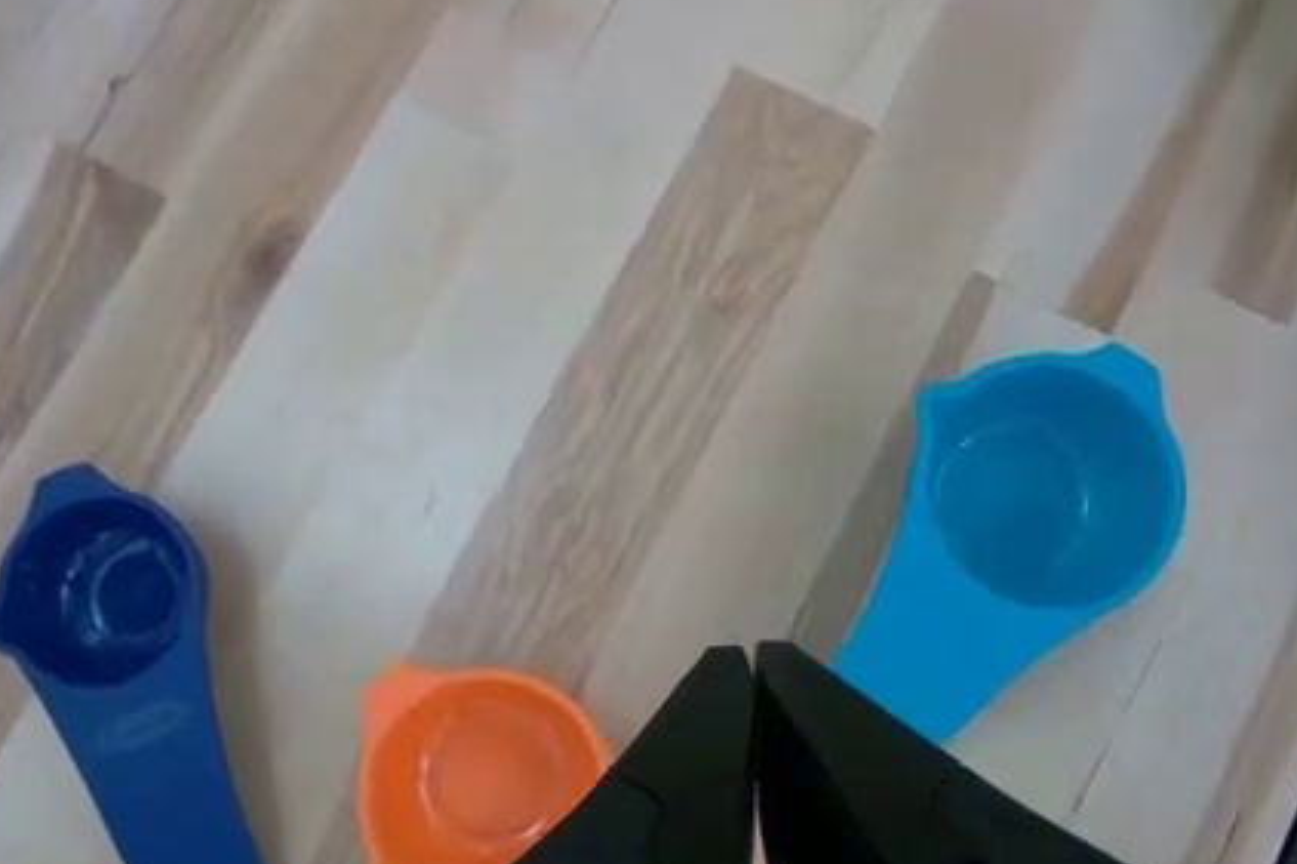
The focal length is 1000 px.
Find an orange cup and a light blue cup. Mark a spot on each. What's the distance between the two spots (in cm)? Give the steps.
Orange cup: pixel (484, 760), depth ≈ 26.1 cm
Light blue cup: pixel (1046, 493), depth ≈ 27.5 cm
Gap across the image ≈ 16.9 cm
Depth gap = 27.5 - 26.1 = 1.4 cm
Distance = √(gap across the image² + depth gap²) = √(16.9² + 1.4²) = 17.0 cm
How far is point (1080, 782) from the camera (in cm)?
27.1
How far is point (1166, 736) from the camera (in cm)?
27.2
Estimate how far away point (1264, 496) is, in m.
0.280
